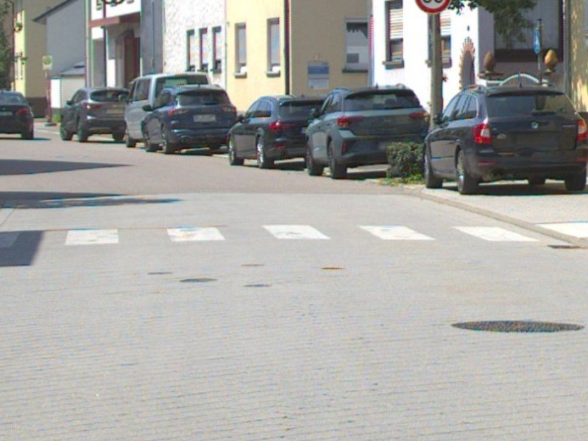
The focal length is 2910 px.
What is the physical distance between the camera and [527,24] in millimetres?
46071

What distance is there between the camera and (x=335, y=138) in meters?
52.0

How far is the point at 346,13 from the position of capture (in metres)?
70.6

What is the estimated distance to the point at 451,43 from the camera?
56.8m

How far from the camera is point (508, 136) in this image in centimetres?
3914

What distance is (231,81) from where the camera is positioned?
70318 mm

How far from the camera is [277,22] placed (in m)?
76.1

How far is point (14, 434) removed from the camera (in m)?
12.6
